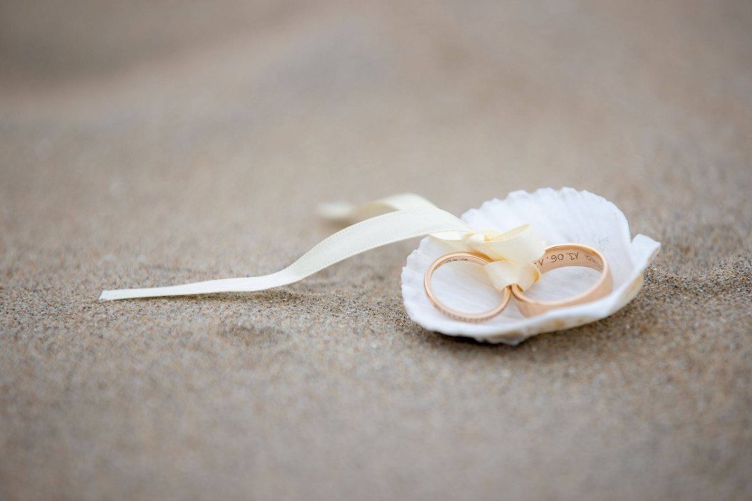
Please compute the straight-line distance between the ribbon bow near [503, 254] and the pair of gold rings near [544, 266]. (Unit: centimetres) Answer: 1.3
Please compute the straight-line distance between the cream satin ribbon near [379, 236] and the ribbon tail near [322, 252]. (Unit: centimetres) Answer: 1.5
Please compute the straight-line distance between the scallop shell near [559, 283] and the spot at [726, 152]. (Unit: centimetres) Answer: 10.7
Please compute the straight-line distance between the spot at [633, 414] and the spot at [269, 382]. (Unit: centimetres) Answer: 7.3
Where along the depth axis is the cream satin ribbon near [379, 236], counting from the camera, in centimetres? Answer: 19.7
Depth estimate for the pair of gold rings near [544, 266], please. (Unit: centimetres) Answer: 19.2
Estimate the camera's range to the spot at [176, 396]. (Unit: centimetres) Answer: 16.8
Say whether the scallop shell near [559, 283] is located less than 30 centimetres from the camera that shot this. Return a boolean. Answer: True
